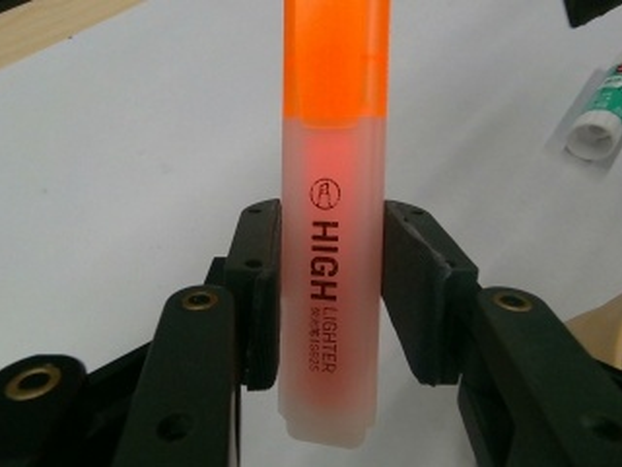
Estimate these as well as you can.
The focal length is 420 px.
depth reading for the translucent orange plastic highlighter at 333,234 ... 8.7 centimeters.
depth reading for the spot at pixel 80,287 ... 19.3 centimeters.
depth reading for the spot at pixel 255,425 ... 16.7 centimeters.
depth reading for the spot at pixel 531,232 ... 22.5 centimeters.
